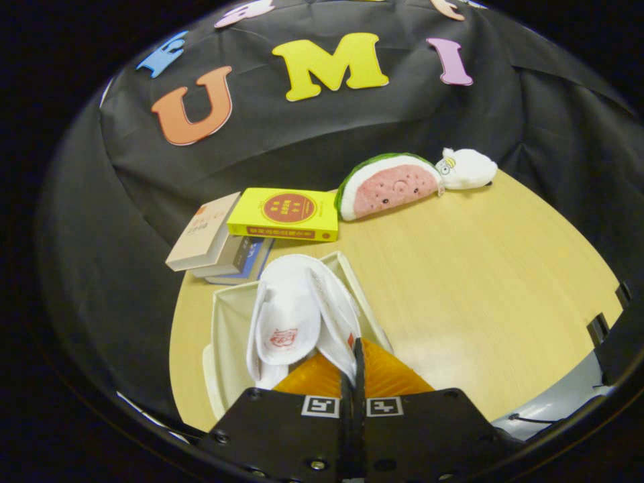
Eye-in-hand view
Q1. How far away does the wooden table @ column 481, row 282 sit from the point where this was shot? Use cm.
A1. It's 32.1 cm away.

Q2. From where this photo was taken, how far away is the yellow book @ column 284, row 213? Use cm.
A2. Estimated at 51.9 cm.

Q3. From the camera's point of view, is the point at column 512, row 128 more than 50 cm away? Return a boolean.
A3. true

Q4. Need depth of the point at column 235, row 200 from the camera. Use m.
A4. About 0.589 m from the camera.

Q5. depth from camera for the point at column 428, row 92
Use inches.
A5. I'd say 21.3 in.

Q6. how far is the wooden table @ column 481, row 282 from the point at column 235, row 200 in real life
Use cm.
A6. 65.6 cm or so.

